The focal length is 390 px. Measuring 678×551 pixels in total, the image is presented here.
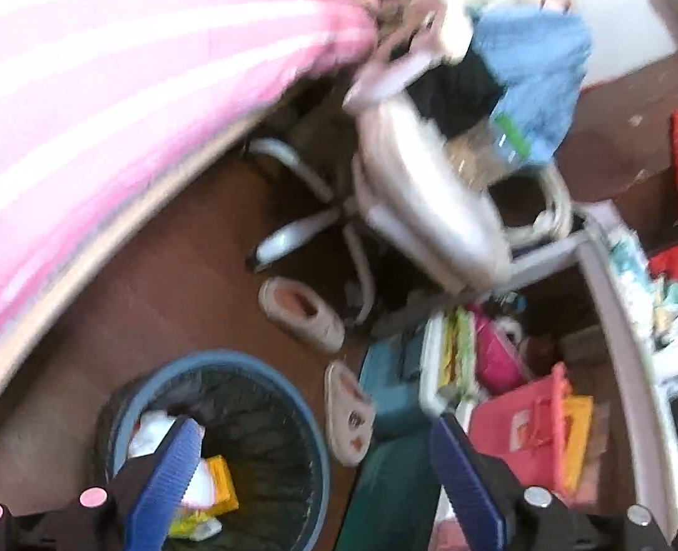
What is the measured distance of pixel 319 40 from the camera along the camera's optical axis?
605 mm

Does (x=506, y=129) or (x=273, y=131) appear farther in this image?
(x=273, y=131)

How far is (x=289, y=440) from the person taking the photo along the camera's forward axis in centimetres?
46.2

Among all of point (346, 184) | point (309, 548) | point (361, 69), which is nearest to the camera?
point (309, 548)

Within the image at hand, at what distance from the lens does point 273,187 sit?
3.574ft

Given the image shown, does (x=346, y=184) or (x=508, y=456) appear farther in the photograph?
(x=346, y=184)

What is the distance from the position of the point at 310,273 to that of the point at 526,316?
1.980 feet

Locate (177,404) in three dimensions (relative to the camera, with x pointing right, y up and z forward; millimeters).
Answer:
(-218, -170, 465)

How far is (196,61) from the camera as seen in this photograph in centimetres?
32.1

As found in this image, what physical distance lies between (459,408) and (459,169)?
53.3cm

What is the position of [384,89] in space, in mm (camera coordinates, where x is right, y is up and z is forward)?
(85, 339, 638)

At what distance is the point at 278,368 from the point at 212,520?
42.3 centimetres

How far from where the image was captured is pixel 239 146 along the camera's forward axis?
105.1cm

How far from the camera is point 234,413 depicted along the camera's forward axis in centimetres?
48.2

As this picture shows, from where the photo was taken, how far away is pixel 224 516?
46.2 cm

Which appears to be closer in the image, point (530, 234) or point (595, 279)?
point (595, 279)

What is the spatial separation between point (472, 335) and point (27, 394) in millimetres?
932

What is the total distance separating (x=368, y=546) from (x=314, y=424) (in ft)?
1.52

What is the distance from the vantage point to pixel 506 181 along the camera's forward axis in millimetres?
1095

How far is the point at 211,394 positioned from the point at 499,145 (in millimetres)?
782

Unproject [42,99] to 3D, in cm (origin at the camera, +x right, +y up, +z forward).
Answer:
(-18.0, 11.9, 17.0)

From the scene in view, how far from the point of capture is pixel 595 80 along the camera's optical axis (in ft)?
4.21

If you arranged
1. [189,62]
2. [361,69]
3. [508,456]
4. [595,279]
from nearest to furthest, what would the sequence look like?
[189,62]
[508,456]
[595,279]
[361,69]
